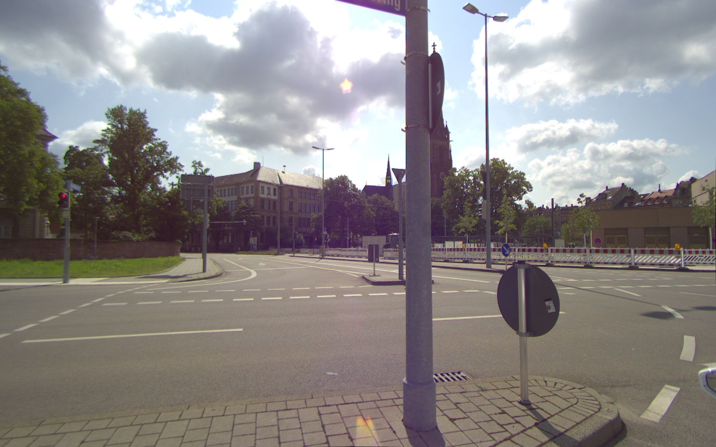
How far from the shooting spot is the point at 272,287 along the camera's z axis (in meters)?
10.7

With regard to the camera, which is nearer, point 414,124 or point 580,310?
point 414,124

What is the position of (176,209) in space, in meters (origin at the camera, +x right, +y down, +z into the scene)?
(-28.02, -2.39, 56.01)

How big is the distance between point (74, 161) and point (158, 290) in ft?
251

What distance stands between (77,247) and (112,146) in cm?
1920

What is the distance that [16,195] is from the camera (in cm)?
3303

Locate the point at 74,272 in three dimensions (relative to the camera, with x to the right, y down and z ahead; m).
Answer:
(-11.57, 1.80, 14.85)

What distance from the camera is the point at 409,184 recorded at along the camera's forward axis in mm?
2720

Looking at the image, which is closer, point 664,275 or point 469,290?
point 469,290

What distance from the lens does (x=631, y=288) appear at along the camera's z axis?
10.2m

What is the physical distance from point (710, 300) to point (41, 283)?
732 inches

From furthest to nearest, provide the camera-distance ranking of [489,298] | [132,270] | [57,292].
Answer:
1. [132,270]
2. [57,292]
3. [489,298]

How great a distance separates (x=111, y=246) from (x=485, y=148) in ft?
144

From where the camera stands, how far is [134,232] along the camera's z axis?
1865 inches

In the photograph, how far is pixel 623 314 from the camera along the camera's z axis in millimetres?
6817

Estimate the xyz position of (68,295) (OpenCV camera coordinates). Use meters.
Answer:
(-7.08, 1.63, 8.91)

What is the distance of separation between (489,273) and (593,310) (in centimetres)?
752

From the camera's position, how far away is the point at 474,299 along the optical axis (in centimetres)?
841

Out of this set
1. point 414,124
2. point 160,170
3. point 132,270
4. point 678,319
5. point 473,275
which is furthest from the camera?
point 160,170

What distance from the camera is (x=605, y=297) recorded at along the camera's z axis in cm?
872

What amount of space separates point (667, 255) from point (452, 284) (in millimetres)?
18603

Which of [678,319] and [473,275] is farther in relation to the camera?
[473,275]

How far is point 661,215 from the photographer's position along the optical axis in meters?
33.0
